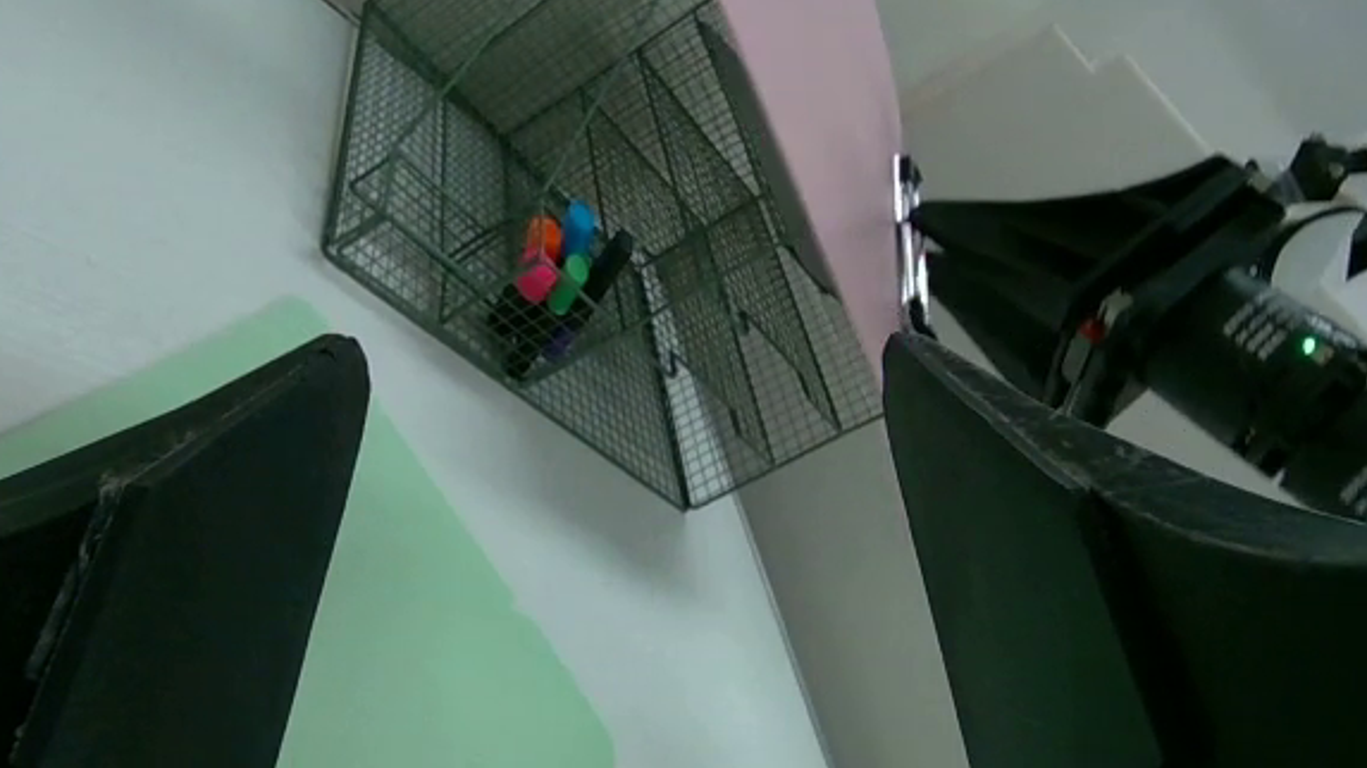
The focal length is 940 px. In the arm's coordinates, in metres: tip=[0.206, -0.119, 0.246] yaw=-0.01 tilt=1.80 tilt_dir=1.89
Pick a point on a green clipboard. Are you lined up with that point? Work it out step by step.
Green clipboard: at (342, 621)
Spot straight below the gripper: below the picture
Offset right in the picture ≈ 0.120 m
Offset up in the picture ≈ 0.153 m
Picture right, in the arm's axes = (cos(yaw), sin(yaw)) = (cos(-0.01), sin(-0.01)) = (1.000, -0.010)
Picture up, in the arm's axes = (-sin(yaw), cos(yaw)) = (0.010, 1.000)
Move = offset right × picture right + offset up × picture up = 0.120 × (1.000, -0.010) + 0.153 × (0.010, 1.000) = (0.122, 0.152) m
Goal = tip + move = (0.206, -0.119) + (0.122, 0.152) = (0.328, 0.033) m
Distance to move = √(0.122² + 0.152²) = 0.195 m
Lined up (within 0.02 m)? 0.195 ≥ 0.02, so no
